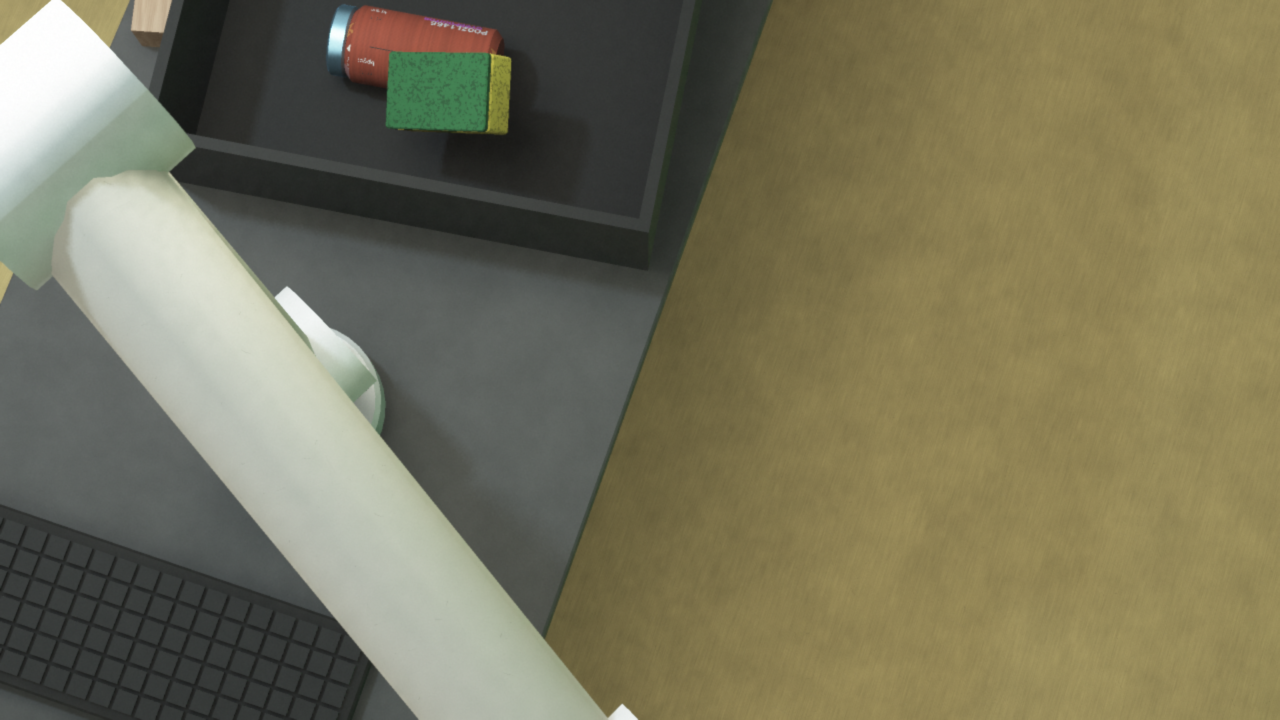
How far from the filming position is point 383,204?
1533mm

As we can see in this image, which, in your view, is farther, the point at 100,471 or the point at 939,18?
the point at 939,18

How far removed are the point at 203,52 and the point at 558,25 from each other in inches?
11.55

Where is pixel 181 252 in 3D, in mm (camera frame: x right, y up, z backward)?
(-224, 53, -941)

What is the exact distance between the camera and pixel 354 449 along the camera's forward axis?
961mm

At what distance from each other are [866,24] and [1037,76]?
0.214 metres

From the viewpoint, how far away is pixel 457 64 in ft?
4.875

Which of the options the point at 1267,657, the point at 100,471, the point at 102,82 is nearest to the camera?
the point at 102,82

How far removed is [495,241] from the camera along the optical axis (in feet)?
5.183

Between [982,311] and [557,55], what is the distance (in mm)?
813

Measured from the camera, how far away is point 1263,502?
2200mm

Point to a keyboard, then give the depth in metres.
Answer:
(160, 636), 1.501 metres

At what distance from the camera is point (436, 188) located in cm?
146.6

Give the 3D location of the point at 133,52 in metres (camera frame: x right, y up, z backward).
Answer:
(-0.425, 0.258, -1.614)

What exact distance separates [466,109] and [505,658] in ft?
2.028

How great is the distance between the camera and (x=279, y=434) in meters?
0.947

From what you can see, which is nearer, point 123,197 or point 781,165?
point 123,197

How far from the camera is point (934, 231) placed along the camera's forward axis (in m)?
2.263
